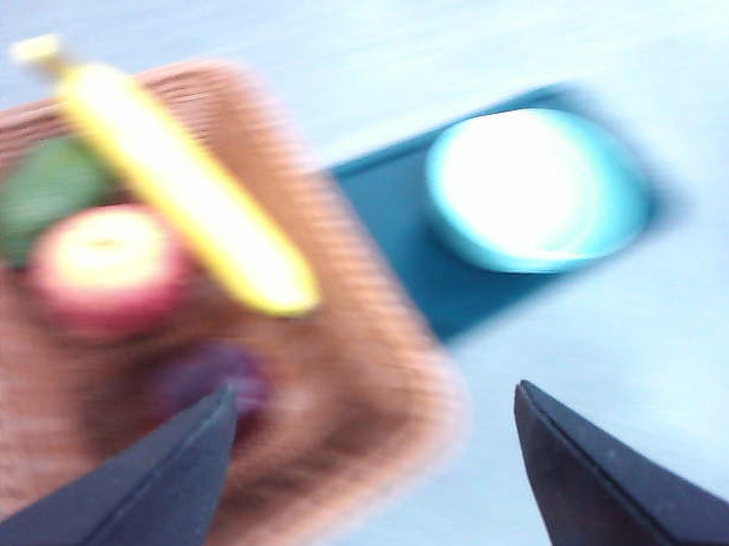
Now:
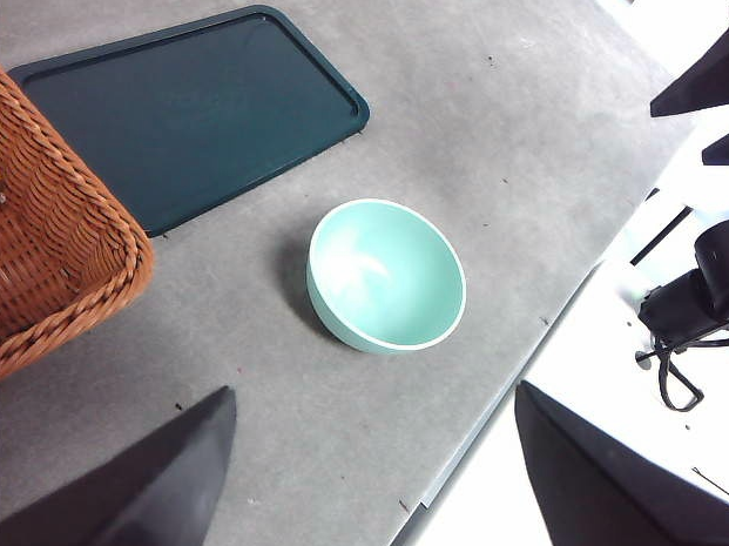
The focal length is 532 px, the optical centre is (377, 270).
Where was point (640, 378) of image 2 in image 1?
out of view
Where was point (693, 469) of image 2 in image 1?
out of view
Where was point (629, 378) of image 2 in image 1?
out of view
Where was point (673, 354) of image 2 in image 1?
out of view
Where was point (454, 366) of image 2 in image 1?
out of view
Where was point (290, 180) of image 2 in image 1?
[572, 289]
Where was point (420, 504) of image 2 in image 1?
out of view
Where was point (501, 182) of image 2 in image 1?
out of view
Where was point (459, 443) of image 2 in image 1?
out of view
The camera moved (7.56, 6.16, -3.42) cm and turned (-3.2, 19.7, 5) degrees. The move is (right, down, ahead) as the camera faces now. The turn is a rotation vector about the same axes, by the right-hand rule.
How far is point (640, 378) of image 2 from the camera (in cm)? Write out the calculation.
In image 1: out of view, so can't triangulate
Depth by eye ≈ 50.3 cm
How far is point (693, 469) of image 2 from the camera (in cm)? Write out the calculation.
In image 1: out of view, so can't triangulate
Depth by eye ≈ 47.6 cm
